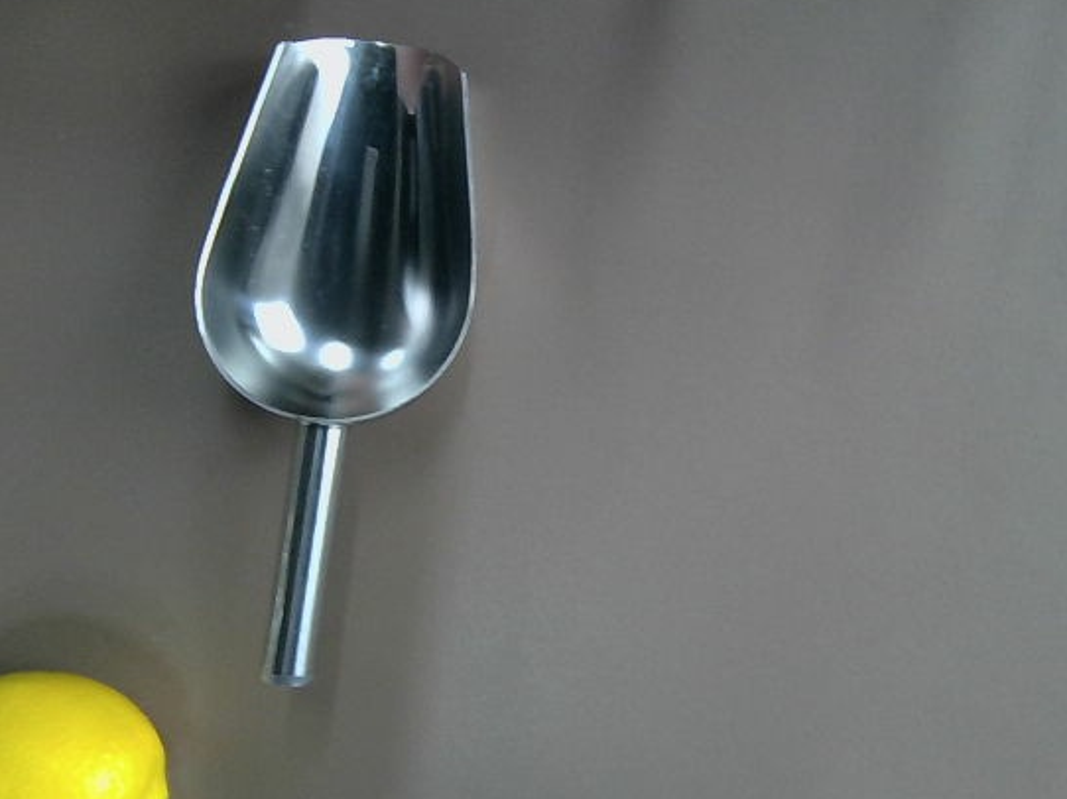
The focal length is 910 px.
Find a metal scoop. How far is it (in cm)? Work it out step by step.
Position in the image: (335, 264)
Opposite edges: (197, 316), (423, 391)
Span in the image = √((423 - 197)² + (391 - 316)²) = 238 px
Actual span ≈ 8.2 cm
Depth = focal length · actual span / span in the image = 910 · 8.2 / 238 = 31.4 cm
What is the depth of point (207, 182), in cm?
35.4
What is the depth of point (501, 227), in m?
0.36
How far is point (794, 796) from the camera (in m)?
0.39
